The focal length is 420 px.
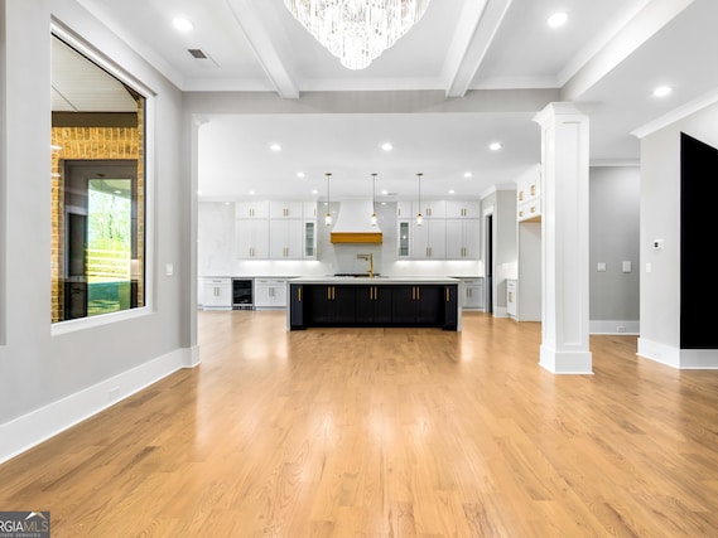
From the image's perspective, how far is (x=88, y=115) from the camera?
3.33 meters

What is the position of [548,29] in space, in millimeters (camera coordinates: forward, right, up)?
(3356, 1552, 1962)

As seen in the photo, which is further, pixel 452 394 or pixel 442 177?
pixel 442 177

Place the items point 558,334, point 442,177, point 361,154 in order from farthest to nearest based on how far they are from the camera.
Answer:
1. point 442,177
2. point 361,154
3. point 558,334

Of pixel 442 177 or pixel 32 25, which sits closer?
pixel 32 25

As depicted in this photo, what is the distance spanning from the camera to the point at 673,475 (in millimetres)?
2093

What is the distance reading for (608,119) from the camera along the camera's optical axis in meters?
4.62

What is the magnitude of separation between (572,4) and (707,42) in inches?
40.3

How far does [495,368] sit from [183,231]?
366 cm

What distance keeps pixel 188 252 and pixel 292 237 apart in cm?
599

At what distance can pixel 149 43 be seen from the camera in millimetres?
3768

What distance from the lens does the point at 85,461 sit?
7.69ft

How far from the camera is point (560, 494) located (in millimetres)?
1937

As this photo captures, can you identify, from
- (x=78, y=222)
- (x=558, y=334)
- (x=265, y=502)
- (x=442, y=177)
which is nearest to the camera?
(x=265, y=502)

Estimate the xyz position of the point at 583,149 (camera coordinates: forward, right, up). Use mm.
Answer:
(4170, 2294, 1223)

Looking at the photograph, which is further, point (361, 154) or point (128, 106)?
point (361, 154)

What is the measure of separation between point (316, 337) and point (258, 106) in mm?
3430

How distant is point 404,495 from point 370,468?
0.31m

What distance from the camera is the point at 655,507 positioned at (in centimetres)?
182

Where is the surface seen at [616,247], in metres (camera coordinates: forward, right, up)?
(6.53, 4.13, 0.34)

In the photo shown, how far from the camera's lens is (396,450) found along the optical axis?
2425mm

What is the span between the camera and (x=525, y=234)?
8.25 meters

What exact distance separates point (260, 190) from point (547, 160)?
6.79 m
